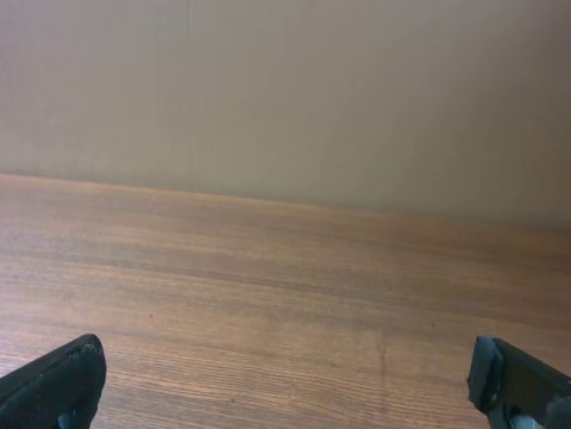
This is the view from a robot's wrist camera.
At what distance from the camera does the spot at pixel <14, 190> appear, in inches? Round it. 24 in.
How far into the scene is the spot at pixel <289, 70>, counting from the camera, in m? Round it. I'd estimate 0.55 m.
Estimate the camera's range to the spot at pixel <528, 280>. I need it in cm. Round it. Its depth is about 46 cm.
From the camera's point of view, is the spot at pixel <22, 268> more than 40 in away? no
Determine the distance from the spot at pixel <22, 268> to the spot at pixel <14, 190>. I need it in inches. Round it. The distance is about 10 in.
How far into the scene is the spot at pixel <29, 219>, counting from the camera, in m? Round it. It's roughly 0.53 m from the lens.
